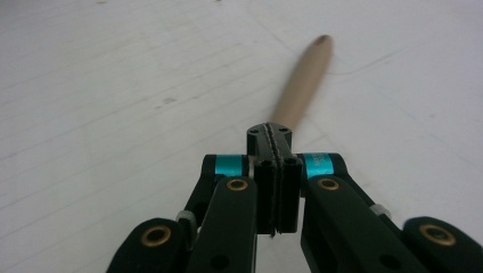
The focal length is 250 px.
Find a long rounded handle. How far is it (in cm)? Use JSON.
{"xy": [309, 71], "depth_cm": 18.9}
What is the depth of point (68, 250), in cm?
13.2
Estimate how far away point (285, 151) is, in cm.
7.8
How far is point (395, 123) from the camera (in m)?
0.16
